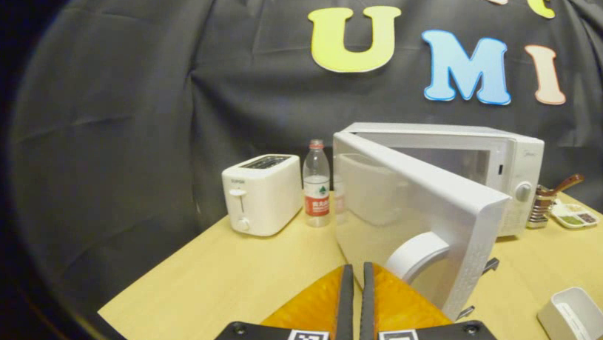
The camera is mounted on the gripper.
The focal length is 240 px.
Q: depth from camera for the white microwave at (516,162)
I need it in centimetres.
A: around 32.9 centimeters
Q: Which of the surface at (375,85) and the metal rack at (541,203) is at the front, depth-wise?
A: the metal rack at (541,203)
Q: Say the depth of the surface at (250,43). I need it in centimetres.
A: around 81.5 centimeters
